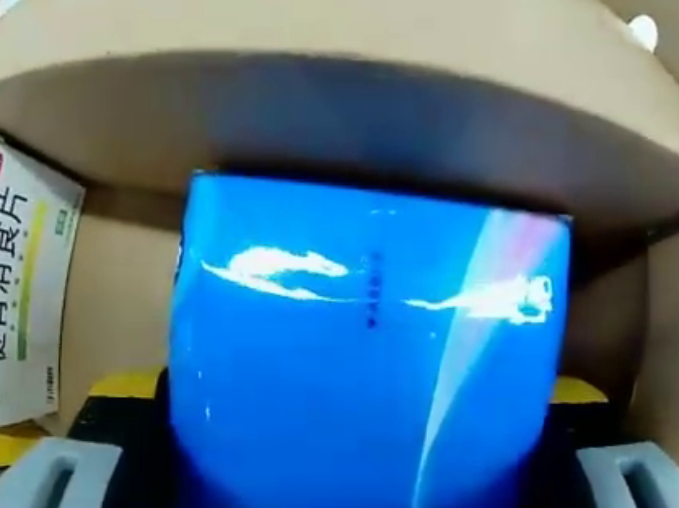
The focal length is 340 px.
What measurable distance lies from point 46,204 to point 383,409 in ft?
0.49

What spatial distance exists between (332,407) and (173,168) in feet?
0.26

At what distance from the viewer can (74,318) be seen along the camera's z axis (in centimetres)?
12.6

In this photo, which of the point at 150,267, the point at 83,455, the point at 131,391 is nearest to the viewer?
the point at 83,455

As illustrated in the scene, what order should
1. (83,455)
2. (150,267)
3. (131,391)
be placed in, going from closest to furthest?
(83,455) < (131,391) < (150,267)

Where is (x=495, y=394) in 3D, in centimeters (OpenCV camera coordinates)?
(3.5, 3.3, 6.7)

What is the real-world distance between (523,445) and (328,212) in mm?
75

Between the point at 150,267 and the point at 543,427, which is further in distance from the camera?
the point at 150,267

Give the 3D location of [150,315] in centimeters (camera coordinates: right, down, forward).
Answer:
(-7.8, 2.7, 12.6)

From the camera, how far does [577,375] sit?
101mm

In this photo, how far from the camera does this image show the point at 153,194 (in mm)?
130

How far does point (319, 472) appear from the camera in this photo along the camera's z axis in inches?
2.57

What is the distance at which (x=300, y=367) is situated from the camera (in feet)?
0.23

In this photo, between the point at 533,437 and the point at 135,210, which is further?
the point at 135,210

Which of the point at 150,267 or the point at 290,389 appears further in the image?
the point at 150,267

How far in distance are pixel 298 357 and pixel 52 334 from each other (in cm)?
13.7

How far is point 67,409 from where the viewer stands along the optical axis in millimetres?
119

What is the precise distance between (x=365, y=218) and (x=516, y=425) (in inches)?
2.43

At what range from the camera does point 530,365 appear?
6.8 cm

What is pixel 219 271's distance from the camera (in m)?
0.07

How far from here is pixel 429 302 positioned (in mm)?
69

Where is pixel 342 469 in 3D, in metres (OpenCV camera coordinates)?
(0.001, 0.048, 0.065)
